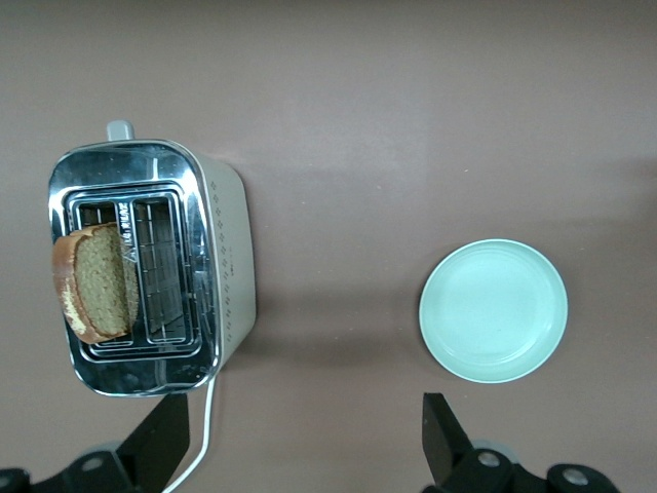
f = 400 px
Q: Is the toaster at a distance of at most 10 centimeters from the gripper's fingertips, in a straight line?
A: no
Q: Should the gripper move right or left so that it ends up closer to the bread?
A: left
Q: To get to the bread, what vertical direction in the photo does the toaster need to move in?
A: down
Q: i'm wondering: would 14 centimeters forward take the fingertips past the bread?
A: no
